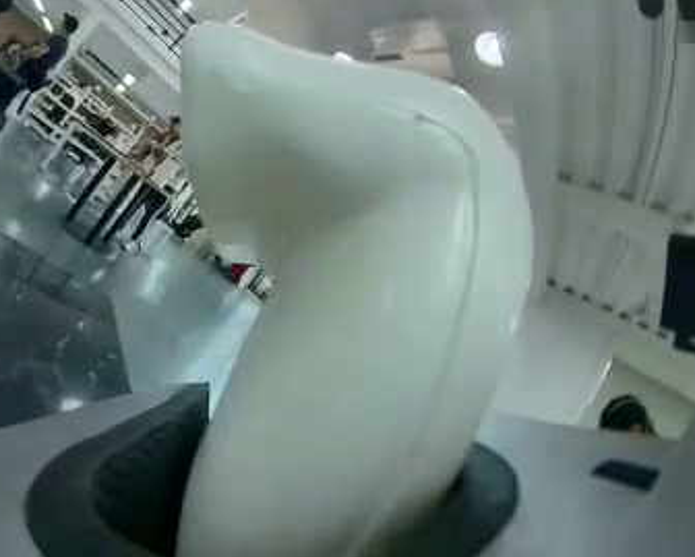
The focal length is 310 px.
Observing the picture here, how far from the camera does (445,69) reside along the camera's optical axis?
15.579 ft

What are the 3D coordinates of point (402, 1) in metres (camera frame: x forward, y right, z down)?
(4.000, 1.157, -4.413)

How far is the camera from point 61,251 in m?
1.650

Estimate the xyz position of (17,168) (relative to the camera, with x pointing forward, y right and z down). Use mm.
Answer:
(1847, -3189, -985)

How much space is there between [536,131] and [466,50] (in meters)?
3.547

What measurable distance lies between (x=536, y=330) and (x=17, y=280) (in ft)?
12.792

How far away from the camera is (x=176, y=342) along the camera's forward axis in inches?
80.37

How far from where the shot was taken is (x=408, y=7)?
405.9 cm

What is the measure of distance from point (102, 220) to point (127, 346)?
1.309 meters

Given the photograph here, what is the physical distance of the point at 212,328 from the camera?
2.843 meters

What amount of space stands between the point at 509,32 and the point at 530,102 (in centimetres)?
52.5

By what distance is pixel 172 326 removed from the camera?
7.246 ft

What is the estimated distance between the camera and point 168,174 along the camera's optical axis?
241.6 cm

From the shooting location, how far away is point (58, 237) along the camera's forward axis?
1.768m

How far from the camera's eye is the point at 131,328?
66.82 inches

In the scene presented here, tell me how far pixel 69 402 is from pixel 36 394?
4.2cm

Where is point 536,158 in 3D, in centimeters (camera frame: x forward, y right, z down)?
(223.4, 150.4, -86.3)
